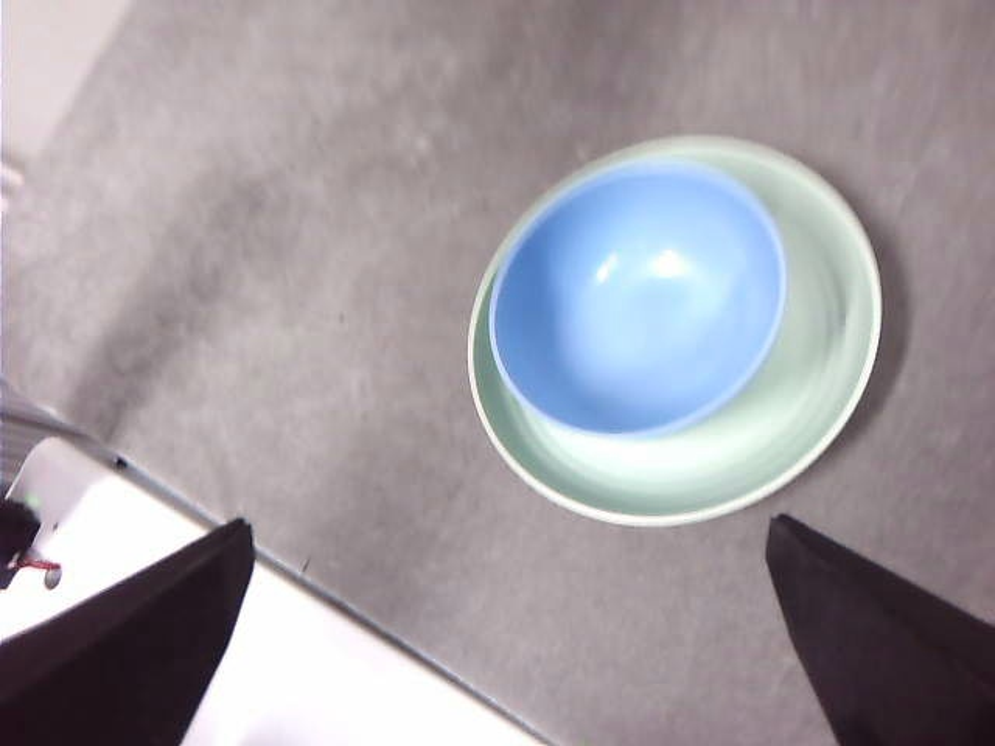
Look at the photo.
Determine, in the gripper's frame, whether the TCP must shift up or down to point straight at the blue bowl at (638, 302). Down.
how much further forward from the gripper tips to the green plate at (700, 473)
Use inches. About 7.1 inches.
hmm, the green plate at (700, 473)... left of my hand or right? Right.
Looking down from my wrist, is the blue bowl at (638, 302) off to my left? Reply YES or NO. NO.
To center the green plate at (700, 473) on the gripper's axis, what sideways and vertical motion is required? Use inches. 3.5 inches to the right; 3.5 inches down.
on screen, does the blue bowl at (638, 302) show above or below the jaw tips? Above.
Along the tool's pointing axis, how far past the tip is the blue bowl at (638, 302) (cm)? About 26.0 centimetres.
